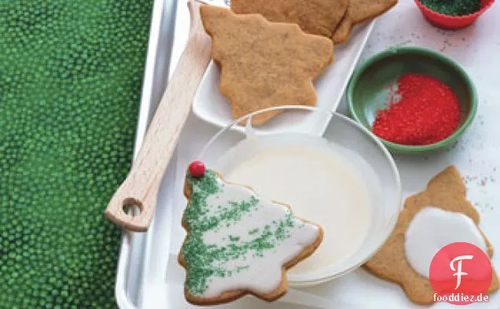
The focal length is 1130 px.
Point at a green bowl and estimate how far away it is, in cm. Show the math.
Pixel: (397, 66)
Edges: (348, 85), (476, 94)
Size in the image = sqrt((476 - 348)**2 + (94 - 85)**2) = 128 px
True size ~ 9.1 cm
Distance = focal length * true size / size in the image = 1130 * 9.1 / 128 = 80.3 cm
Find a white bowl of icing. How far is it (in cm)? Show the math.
Pixel: (319, 187)
Edges: (225, 129), (390, 233)
Size in the image = sqrt((390 - 225)**2 + (233 - 129)**2) = 195 px
True size ~ 12.8 cm
Distance = focal length * true size / size in the image = 1130 * 12.8 / 195 = 74.2 cm
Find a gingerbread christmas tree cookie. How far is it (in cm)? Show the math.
Pixel: (238, 241)
Edges: (186, 208), (285, 270)
Size in the image = sqrt((285 - 186)**2 + (270 - 208)**2) = 117 px
True size ~ 7.1 cm
Distance = focal length * true size / size in the image = 1130 * 7.1 / 117 = 68.6 cm
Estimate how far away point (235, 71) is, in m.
0.792
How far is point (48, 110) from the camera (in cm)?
87.2
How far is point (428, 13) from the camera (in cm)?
82.4
